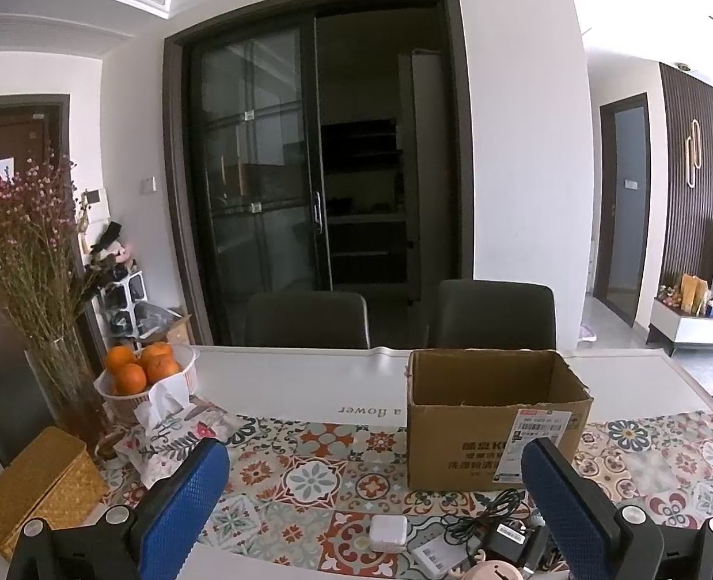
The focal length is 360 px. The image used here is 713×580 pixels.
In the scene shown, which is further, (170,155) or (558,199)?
(170,155)

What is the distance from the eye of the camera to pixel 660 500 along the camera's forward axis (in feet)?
1.002

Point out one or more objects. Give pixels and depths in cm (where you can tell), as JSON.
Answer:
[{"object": "white square adapter", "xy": [388, 533], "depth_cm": 34.3}, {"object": "patterned tile runner", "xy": [321, 478], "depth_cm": 47.5}, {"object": "woven yellow box", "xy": [38, 487]}]

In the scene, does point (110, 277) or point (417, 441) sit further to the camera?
point (110, 277)

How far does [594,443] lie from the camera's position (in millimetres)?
461

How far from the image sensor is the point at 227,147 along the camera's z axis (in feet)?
5.721

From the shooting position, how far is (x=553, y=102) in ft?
4.251

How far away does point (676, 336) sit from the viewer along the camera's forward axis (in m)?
1.779

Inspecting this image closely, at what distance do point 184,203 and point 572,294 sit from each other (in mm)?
2123

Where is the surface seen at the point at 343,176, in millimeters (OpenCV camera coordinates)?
(-130, -1086, 3253)

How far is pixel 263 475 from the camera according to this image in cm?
48.2

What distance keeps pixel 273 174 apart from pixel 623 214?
3.429 m

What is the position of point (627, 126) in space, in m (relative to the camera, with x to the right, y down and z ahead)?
(2.641, -1.780, 2.507)

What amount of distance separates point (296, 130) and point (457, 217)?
0.917m

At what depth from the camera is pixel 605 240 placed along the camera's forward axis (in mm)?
3160

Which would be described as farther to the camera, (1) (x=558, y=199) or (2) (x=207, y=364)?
(1) (x=558, y=199)

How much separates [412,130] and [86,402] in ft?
5.729

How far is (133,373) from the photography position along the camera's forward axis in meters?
0.604
